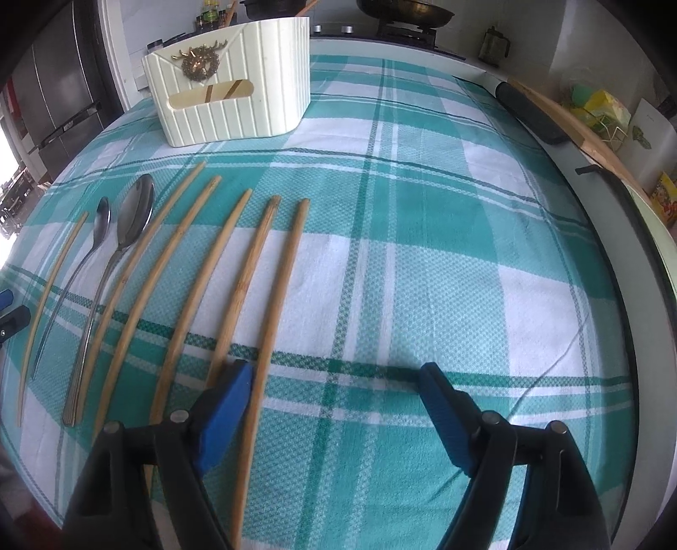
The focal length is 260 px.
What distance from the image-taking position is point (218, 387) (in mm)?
86

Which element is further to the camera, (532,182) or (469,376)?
(532,182)

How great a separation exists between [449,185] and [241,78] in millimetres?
205

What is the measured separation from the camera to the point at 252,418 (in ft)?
0.345

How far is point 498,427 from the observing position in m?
0.061

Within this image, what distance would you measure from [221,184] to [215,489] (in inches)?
8.12

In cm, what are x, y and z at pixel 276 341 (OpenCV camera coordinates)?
(-2.8, 2.4, 12.5)

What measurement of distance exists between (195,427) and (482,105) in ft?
1.834

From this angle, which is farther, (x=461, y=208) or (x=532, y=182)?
(x=532, y=182)

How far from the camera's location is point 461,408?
7.4 cm

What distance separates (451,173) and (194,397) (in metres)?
0.251

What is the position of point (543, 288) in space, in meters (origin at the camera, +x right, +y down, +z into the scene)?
(0.150, -0.003, 0.143)

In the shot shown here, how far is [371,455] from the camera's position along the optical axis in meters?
0.099

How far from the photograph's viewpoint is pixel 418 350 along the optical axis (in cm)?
12.3

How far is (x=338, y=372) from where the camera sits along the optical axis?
0.118 meters

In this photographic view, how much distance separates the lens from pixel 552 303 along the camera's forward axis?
137 millimetres

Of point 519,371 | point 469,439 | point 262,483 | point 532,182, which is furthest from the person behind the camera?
point 532,182

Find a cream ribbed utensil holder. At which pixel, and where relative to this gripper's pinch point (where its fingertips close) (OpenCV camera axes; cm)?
[237, 105], offset (-9.2, -21.1, 5.5)
